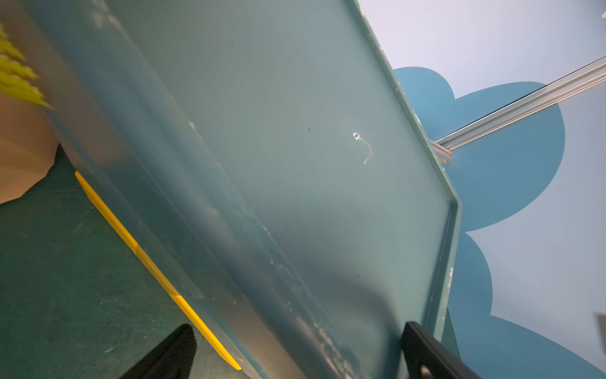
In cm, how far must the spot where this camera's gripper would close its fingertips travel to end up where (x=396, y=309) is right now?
4.7

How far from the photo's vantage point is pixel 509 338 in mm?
575

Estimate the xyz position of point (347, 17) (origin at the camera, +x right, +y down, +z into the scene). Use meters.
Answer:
(0.030, -0.105, 0.137)

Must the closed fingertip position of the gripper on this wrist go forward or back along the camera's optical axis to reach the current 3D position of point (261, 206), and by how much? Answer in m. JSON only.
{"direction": "back", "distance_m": 0.026}

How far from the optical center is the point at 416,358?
77 mm

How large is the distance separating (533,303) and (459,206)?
63.2 centimetres

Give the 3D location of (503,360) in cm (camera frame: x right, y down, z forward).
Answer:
(56.7, 44.0, 59.0)

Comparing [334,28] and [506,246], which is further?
[506,246]

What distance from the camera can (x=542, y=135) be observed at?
1.683ft

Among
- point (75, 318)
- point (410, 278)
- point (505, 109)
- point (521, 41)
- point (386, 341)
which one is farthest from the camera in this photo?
point (505, 109)

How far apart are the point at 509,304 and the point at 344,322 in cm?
77.2

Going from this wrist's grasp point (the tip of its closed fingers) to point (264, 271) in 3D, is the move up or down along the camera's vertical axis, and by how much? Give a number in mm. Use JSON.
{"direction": "up", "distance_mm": 28}

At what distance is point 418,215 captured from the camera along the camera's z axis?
143mm

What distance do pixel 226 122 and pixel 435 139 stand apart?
2.425 ft

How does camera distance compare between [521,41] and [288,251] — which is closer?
[288,251]

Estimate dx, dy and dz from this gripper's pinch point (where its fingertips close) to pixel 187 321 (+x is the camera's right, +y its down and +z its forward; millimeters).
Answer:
(-124, 81, 135)

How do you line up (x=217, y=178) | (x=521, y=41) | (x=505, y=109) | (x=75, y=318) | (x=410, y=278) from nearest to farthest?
1. (x=217, y=178)
2. (x=410, y=278)
3. (x=75, y=318)
4. (x=521, y=41)
5. (x=505, y=109)

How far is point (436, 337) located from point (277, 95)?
13.5 cm

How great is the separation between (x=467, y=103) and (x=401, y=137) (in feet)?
1.81

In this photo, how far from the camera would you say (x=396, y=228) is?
12.3 centimetres

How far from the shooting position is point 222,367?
23.3 cm

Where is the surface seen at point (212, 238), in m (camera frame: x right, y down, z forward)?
(-0.025, 0.012, 0.060)

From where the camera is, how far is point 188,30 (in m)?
0.07

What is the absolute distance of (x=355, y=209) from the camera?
4.08 inches

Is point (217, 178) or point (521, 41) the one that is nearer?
point (217, 178)

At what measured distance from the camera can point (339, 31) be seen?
127 mm

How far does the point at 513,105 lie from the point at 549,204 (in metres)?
0.24
